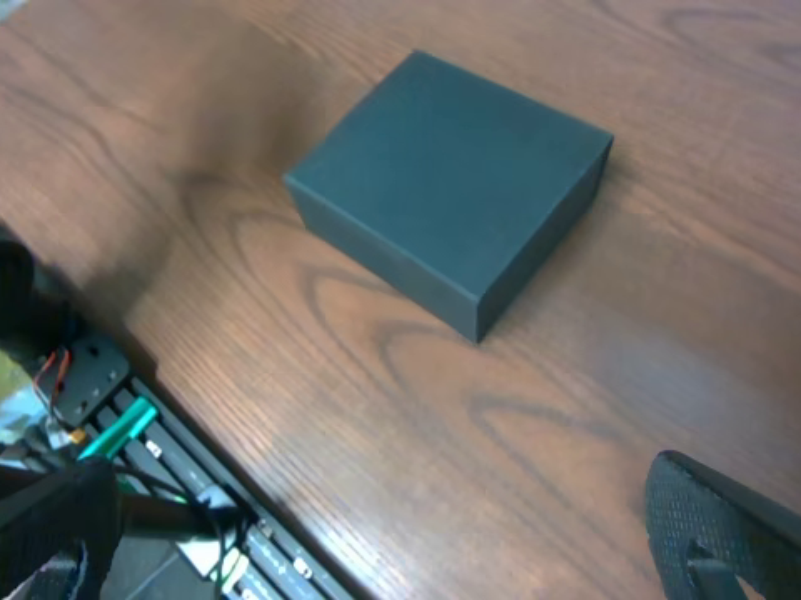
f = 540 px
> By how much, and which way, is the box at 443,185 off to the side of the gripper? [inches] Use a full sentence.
To line the gripper up with the box at 443,185, it needs to move 2.0 in to the right.
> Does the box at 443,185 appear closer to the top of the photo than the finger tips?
Yes.
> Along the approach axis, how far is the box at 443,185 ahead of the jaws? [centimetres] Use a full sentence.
Along the gripper's pointing direction, the box at 443,185 lies ahead of the fingertips by 35.3 cm.
